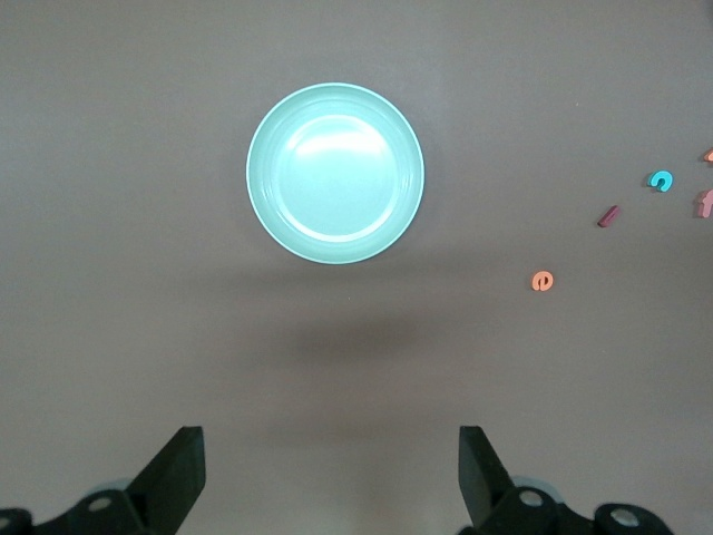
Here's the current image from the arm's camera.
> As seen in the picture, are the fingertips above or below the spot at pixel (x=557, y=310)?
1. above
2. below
2
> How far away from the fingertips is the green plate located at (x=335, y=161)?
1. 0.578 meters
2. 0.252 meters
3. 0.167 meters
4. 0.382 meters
4
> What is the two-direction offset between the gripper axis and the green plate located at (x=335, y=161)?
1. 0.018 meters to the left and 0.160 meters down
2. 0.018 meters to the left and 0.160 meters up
2
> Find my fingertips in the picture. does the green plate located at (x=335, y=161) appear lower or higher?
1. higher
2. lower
1
